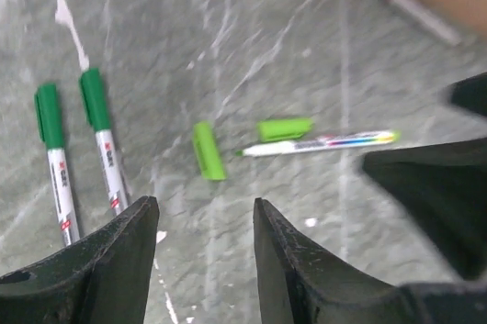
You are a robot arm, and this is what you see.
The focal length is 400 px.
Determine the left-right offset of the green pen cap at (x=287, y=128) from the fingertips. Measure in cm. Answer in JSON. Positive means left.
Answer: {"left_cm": -5.2}
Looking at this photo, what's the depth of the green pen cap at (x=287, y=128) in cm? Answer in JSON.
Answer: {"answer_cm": 29.0}
